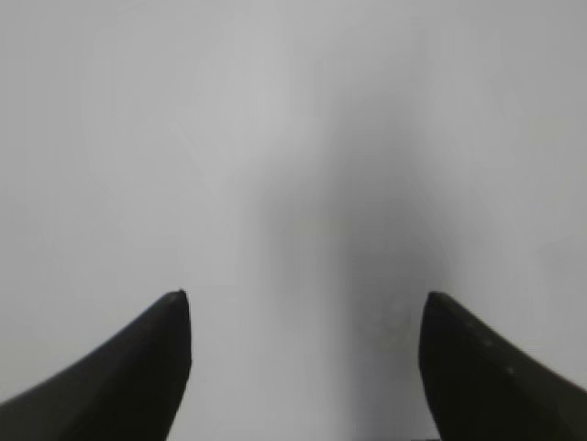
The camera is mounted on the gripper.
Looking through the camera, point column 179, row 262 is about 30.0 cm away.
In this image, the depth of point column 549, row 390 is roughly 7.4 cm.
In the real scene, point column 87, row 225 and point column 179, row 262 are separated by 6.5 cm, point to point.
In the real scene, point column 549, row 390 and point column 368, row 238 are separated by 21.5 cm, point to point.
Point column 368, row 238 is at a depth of 28.9 cm.
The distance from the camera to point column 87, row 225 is 29.9 cm.
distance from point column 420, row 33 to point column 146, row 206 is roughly 19.9 cm
